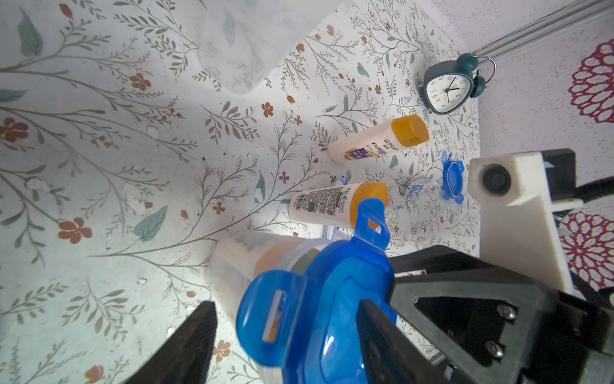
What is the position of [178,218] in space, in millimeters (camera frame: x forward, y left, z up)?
(199, 105, -25)

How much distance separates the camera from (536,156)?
12.5 centimetres

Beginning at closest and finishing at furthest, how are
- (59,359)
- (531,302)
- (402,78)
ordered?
1. (531,302)
2. (59,359)
3. (402,78)

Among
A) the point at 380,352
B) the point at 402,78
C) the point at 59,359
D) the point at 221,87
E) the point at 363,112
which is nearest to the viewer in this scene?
the point at 380,352

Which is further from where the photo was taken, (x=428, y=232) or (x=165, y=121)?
(x=428, y=232)

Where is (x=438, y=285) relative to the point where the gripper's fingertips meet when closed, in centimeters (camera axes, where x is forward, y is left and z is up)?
(3.2, -8.7, -0.2)

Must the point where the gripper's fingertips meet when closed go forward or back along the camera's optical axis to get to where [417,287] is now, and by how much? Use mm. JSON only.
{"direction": "forward", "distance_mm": 33}

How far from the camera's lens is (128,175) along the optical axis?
7.11 inches

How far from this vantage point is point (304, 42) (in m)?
0.288

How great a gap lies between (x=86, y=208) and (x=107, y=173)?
0.029 metres

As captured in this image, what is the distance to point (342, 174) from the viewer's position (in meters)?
0.312

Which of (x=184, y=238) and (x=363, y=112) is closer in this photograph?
(x=184, y=238)

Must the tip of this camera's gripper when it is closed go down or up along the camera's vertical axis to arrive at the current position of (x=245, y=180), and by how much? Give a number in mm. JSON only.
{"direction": "up", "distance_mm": 61}

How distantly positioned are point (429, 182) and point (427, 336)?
0.373m

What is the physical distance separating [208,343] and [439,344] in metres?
0.136

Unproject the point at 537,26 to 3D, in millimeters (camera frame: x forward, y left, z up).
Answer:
(559, -640, 398)

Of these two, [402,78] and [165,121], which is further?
[402,78]

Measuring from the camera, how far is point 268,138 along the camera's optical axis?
0.826 feet

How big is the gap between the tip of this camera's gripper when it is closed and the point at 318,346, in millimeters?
19

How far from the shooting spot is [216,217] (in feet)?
0.709

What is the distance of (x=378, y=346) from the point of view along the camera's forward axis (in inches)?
3.00

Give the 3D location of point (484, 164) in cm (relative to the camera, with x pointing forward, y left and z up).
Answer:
(14.2, -12.8, 1.6)

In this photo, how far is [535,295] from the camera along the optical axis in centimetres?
11.1

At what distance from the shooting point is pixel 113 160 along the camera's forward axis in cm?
17.6

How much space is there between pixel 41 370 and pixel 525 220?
335mm

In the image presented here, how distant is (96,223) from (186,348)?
16.1cm

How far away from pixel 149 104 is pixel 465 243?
2.208 feet
